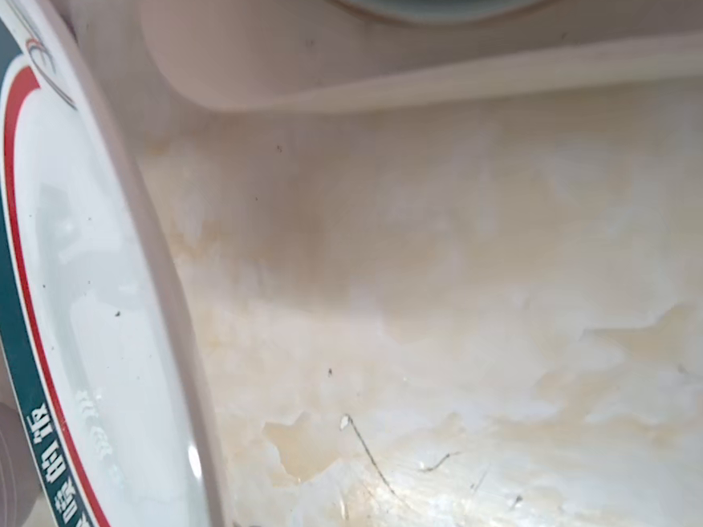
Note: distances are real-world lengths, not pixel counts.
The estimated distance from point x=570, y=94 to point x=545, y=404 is 97mm.
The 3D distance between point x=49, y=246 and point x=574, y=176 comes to 172mm.
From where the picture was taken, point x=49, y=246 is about 158mm away.
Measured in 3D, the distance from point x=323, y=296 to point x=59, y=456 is 126mm.
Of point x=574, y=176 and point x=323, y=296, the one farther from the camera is point x=323, y=296.
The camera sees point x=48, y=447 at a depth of 192mm.
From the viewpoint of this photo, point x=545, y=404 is 206mm away.
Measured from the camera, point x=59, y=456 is 188mm away.
